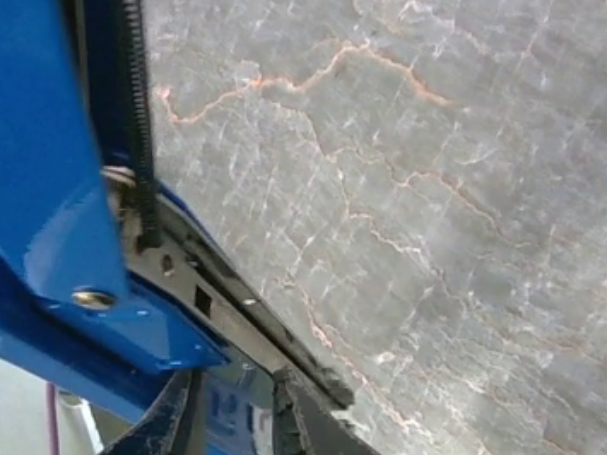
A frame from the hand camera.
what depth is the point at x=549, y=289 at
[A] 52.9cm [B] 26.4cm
B

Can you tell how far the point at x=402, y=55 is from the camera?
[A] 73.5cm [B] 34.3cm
B

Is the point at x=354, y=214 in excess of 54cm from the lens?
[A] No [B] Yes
A

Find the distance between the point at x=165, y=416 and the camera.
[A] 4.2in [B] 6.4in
A

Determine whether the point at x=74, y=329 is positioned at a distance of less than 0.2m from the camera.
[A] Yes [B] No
A

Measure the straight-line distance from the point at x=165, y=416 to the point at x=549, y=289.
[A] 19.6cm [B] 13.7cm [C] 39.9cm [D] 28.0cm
A

